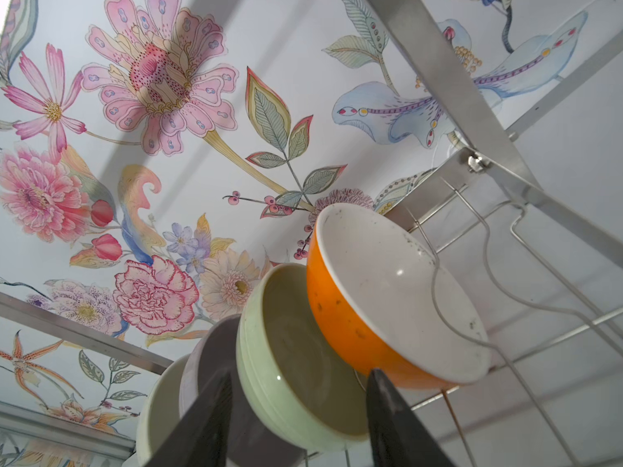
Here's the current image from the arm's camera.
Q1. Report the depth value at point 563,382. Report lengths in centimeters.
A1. 15.9 cm

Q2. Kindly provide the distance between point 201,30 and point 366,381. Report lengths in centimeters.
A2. 31.1 cm

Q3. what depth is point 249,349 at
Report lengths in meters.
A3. 0.155 m

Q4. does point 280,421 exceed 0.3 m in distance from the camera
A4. no

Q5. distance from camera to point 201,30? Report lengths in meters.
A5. 0.252 m

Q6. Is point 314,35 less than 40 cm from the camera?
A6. yes

